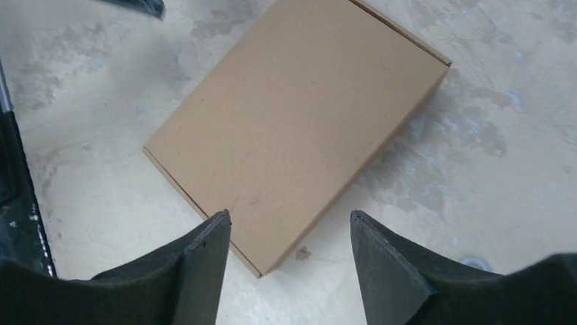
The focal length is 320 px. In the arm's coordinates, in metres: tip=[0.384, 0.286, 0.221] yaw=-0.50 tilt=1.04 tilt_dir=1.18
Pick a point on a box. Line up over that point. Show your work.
Box: pixel (269, 138)
Where the gripper would land: (323, 215)
Error right in the image ≈ -0.049 m
Error up in the image ≈ 0.073 m
Image right, in the arm's axes = (cos(yaw), sin(yaw)) = (cos(-0.50), sin(-0.50)) = (0.878, -0.479)
Image up, in the arm's axes = (-sin(yaw), cos(yaw)) = (0.479, 0.878)
Move = error right × image right + error up × image up = -0.049 × (0.878, -0.479) + 0.073 × (0.479, 0.878) = (-0.008, 0.088) m
Goal = tip + move = (0.384, 0.286) + (-0.008, 0.088) = (0.376, 0.374) m
Distance to move = √((-0.008)² + 0.088²) = 0.088 m
Lined up already (within 0.02 m)? 0.088 ≥ 0.02, so no
